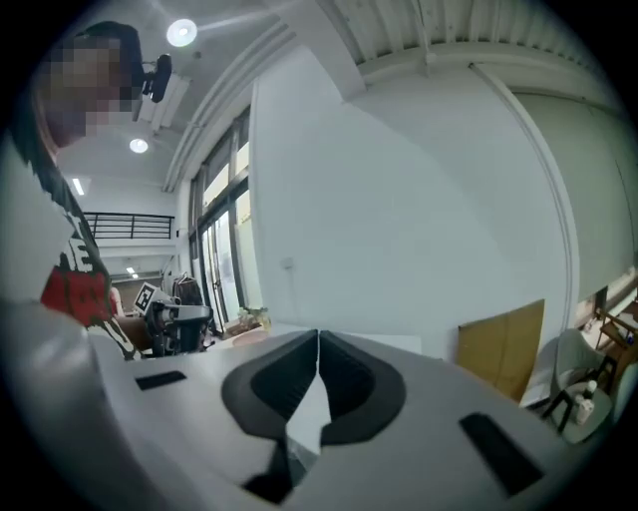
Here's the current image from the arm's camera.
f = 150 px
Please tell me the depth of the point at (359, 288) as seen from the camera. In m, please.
It's roughly 0.897 m from the lens.

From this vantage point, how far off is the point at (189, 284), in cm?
Roughly 267.7 cm.

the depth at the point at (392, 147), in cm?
Roughly 76.6 cm.

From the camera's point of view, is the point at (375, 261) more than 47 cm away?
yes

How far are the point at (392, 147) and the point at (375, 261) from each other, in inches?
Looks like 28.6 in.

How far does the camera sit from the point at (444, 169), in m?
That's 0.631 m.

